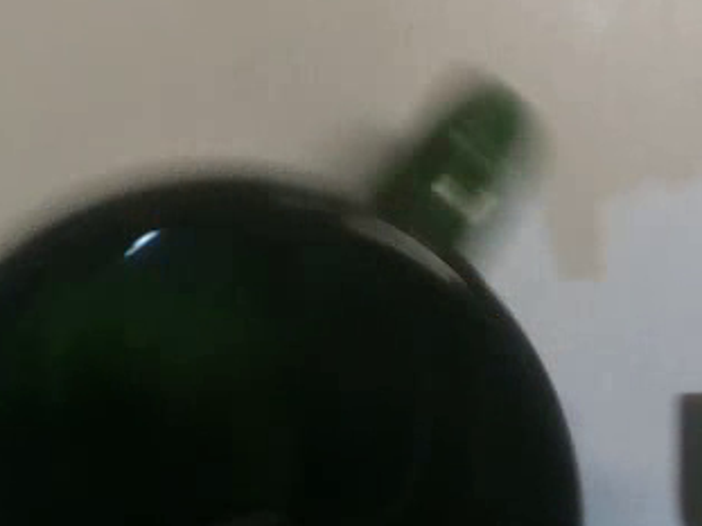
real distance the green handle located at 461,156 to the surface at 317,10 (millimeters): 38
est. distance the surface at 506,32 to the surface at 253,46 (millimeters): 47
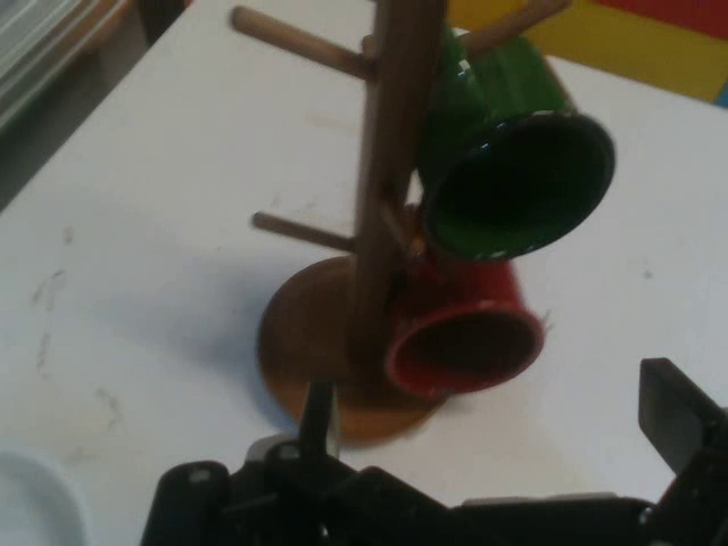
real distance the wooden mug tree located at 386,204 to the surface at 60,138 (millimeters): 498
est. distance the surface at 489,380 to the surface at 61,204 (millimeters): 375
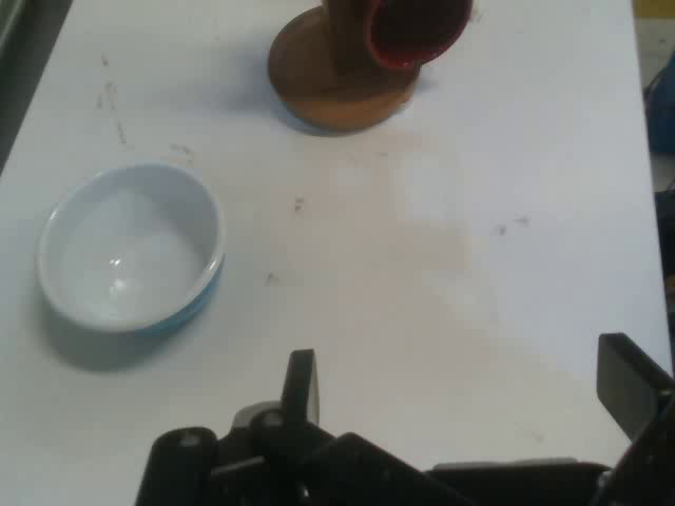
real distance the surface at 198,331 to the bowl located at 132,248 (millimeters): 93
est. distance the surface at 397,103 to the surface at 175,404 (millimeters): 331
